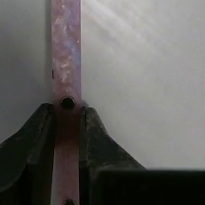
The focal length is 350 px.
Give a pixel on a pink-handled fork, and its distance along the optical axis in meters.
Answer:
(66, 28), 0.136 meters

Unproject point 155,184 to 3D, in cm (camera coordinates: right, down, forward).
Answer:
(0.5, 0.8, 3.5)

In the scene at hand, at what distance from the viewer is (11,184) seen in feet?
0.21

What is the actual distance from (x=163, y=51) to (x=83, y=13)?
0.04 m

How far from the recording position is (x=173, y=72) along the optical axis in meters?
0.15

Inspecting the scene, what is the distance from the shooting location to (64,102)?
14.5cm

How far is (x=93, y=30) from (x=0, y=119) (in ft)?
0.18

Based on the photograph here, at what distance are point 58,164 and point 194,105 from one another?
0.07 meters

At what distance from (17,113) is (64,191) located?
0.04 m

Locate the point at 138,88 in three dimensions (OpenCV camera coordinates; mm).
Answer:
(15, -6, 154)

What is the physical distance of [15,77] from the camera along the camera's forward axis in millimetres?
142

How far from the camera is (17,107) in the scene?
0.15m

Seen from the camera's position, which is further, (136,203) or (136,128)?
(136,128)

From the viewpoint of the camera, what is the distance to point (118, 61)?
0.15m

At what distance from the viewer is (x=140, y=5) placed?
0.470 feet

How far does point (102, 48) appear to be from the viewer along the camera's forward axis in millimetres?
146

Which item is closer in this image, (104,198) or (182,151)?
(104,198)

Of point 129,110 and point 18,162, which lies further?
point 129,110
